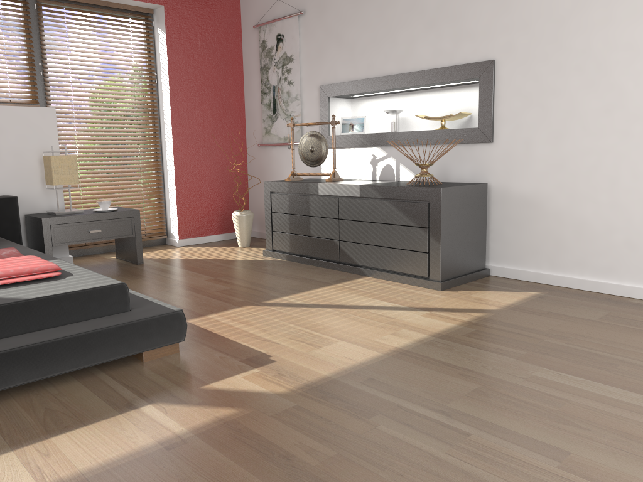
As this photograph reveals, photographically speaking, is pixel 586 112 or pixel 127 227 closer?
pixel 586 112

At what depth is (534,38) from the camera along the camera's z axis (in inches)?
129

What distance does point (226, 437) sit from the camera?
164cm

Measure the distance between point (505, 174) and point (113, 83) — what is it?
3.31 meters

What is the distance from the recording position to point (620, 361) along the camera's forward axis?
7.04 ft

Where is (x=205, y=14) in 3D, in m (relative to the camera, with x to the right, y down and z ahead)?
(-1.05, -2.06, 5.06)

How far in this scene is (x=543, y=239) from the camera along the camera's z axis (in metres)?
3.39

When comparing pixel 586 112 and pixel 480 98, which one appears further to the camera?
pixel 480 98

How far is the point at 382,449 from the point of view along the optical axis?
1553mm

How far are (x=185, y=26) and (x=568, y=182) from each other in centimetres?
351

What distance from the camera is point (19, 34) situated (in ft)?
13.9

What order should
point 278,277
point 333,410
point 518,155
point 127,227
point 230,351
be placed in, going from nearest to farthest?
point 333,410, point 230,351, point 518,155, point 278,277, point 127,227

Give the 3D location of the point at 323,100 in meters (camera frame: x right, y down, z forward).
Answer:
(0.02, -1.16, 4.61)

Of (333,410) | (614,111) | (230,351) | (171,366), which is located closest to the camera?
(333,410)

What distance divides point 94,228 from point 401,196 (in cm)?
223

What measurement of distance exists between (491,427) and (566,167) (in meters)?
2.06

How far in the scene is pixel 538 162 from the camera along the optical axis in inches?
132

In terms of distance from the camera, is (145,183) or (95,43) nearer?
(95,43)

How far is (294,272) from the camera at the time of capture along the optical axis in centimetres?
388

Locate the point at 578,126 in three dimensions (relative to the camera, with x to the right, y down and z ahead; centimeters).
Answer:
(145, -65, 315)

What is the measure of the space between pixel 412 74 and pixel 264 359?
2.51 meters

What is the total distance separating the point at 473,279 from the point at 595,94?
1.27 metres

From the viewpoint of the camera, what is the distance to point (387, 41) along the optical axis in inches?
160
